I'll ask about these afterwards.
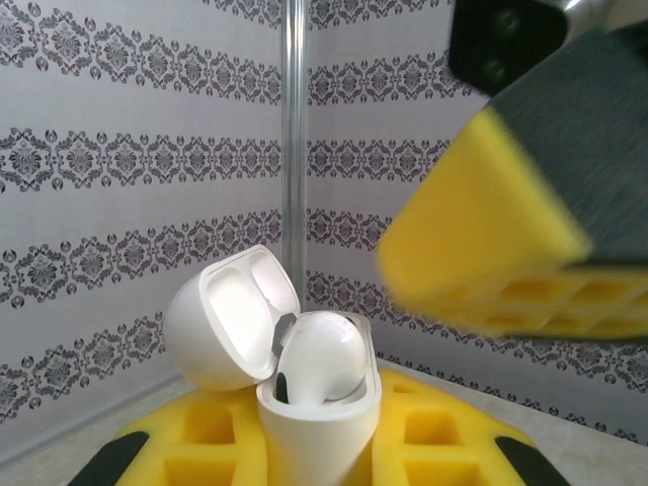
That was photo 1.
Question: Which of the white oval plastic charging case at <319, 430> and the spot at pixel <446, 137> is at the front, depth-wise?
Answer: the white oval plastic charging case at <319, 430>

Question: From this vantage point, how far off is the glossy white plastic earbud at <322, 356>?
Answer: 7 cm

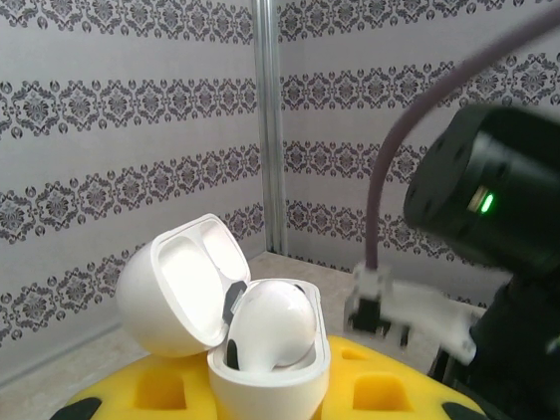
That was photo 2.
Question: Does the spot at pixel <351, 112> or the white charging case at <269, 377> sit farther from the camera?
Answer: the spot at pixel <351, 112>

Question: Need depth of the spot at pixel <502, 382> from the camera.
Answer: 20 cm

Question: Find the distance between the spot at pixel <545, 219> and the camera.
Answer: 16 cm

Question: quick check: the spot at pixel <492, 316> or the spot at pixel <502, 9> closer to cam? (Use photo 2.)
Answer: the spot at pixel <492, 316>

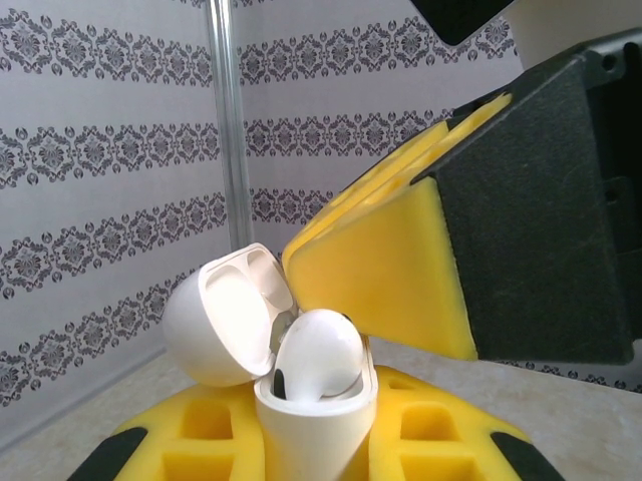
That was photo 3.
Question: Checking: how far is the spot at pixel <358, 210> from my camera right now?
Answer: 8 cm

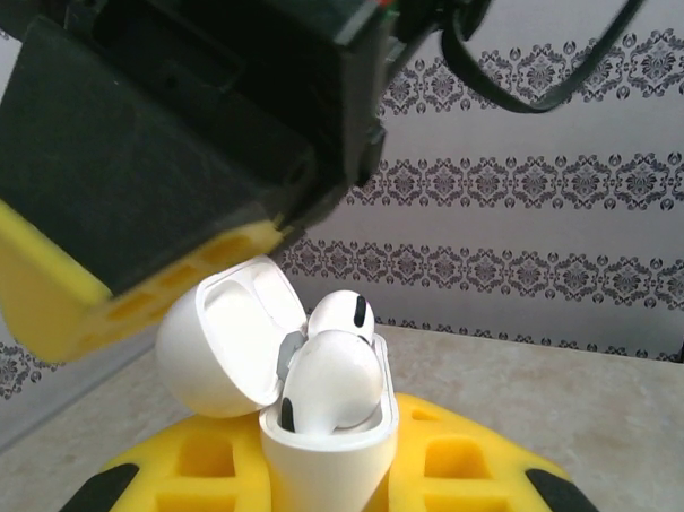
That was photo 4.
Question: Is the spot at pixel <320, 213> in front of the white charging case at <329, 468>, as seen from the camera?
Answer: no

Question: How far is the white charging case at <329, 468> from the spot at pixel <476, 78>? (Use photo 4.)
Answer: 10 cm

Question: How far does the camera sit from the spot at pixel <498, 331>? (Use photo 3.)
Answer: 7 cm

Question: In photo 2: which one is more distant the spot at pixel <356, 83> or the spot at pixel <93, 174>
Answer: the spot at pixel <356, 83>

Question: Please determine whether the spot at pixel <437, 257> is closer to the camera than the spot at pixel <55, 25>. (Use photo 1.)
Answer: yes

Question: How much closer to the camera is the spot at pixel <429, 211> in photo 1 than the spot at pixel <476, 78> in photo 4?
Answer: 3 cm

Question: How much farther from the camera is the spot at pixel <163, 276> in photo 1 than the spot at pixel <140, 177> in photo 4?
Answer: 54 cm

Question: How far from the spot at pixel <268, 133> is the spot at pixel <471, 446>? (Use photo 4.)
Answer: 6 cm

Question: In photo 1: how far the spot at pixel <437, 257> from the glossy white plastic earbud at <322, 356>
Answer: 3 cm

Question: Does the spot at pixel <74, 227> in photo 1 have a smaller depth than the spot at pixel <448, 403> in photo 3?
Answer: no

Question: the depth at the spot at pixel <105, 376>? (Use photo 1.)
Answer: 56 cm

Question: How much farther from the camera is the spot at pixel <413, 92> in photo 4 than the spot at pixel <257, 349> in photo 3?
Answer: 54 cm

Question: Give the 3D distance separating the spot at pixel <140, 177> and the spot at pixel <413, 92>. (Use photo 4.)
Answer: 59 cm

